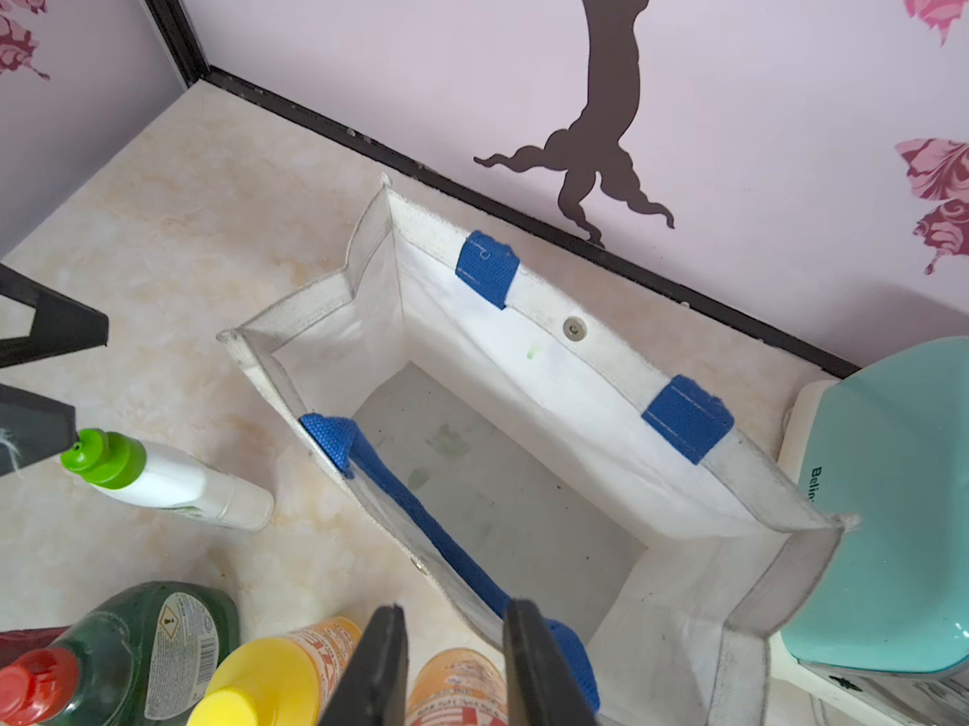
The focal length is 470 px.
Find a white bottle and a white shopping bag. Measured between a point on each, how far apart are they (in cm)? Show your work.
White bottle: at (147, 474), depth ≈ 29.7 cm
White shopping bag: at (517, 491), depth ≈ 46.0 cm
Difference across the image ≈ 26.2 cm
Depth difference = 46.0 − 29.7 = 16.3 cm
Total distance = √(difference across the image² + depth difference²) = √(26.2² + 16.3²) = 30.9 cm
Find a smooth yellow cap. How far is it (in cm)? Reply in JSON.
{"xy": [221, 724], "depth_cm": 18.5}
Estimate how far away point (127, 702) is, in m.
0.269
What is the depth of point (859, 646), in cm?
31.7
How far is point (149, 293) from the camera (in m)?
0.530
